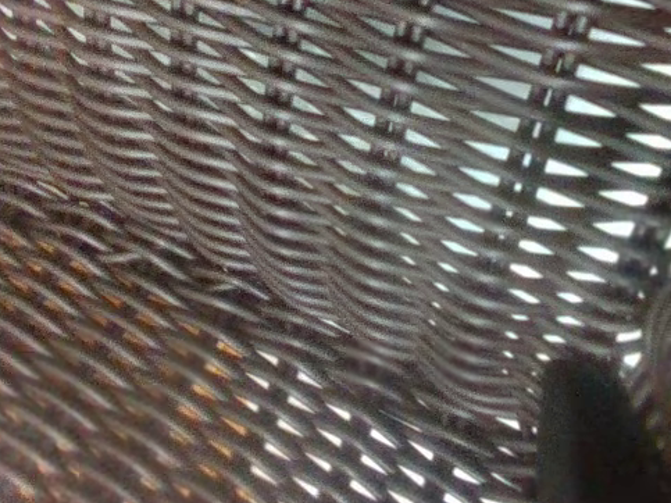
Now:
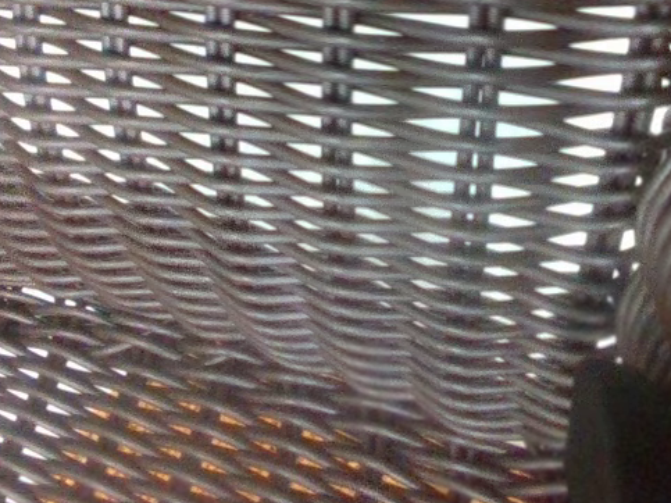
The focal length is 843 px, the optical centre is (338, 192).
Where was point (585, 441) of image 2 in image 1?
on the gripper
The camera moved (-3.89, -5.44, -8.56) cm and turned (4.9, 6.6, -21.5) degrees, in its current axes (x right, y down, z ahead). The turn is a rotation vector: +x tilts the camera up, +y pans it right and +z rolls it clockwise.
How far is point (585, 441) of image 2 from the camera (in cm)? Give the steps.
In image 1: it moves with the camera, so can't triangulate
Depth by eye ≈ 11.5 cm
